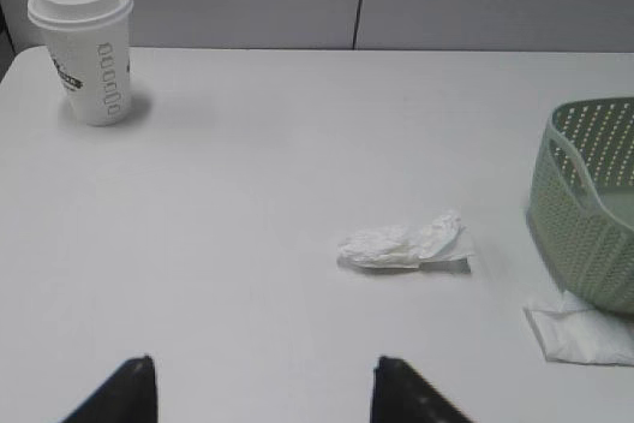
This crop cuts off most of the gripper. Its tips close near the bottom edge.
The arm's lateral step to align the jaws with the basket at pixel (581, 196) is 22.0 cm to the right.
The remaining forward travel before the fingers are even with the basket at pixel (581, 196) is 29.2 cm.
